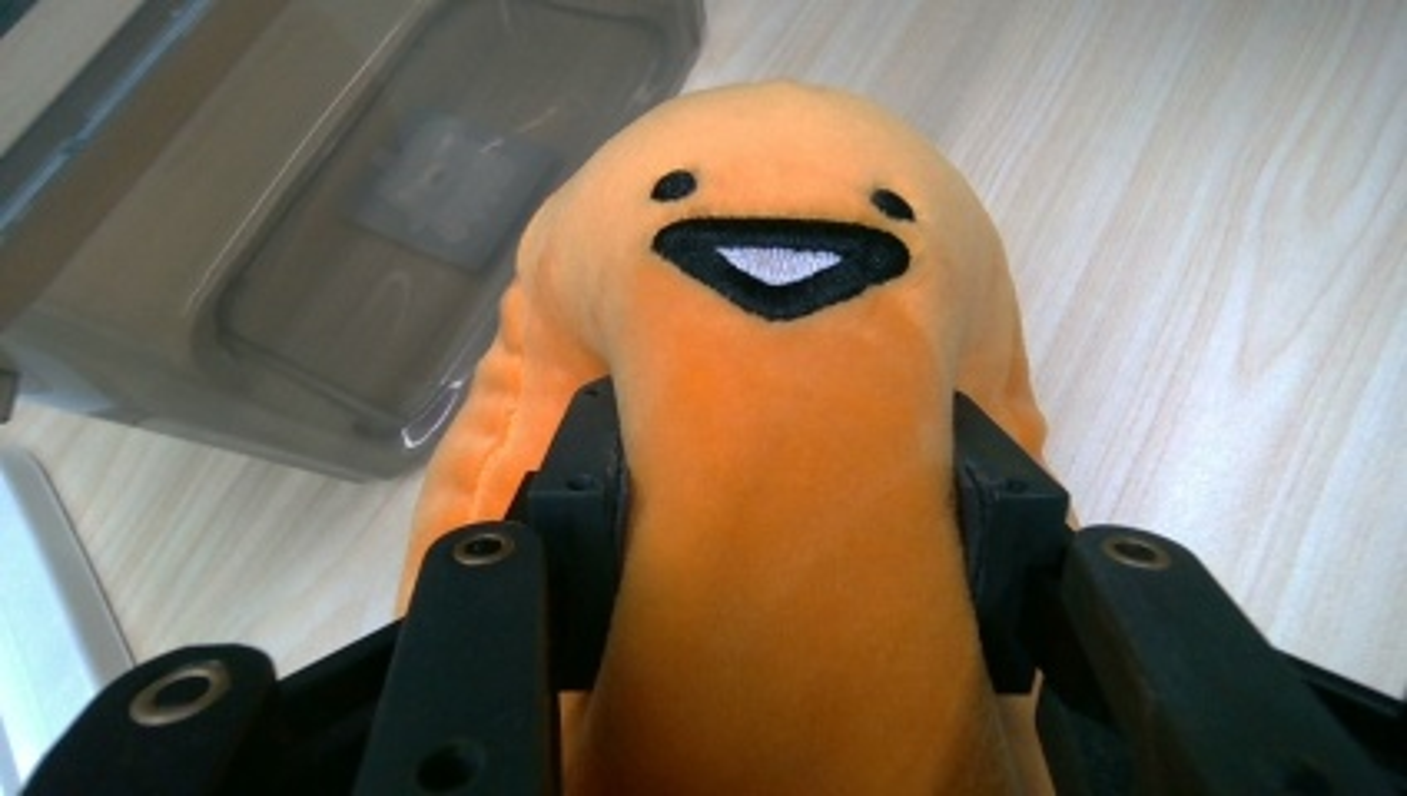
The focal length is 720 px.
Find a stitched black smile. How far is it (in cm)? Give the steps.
Location: (788, 266)
Endpoints: (685, 270), (904, 270)
Size in the image = 904 - 685 = 219 px
True size: about 2.8 cm
Distance = focal length * true size / size in the image = 720 * 2.8 / 219 = 9.2 cm
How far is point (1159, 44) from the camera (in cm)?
21.1
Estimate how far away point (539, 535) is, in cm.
7.4
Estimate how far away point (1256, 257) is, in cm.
18.3
